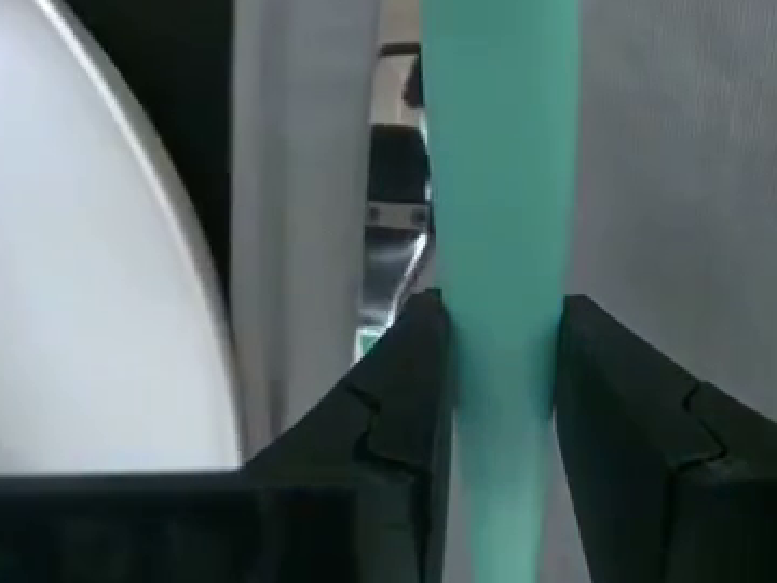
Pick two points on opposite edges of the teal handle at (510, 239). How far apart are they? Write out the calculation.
True span ≈ 1.8 cm
Opposite edges: (437, 239), (570, 239)
Span in the image = 570 − 437 = 133 px
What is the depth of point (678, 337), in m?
0.133
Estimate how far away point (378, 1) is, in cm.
13.1
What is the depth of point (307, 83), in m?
0.138
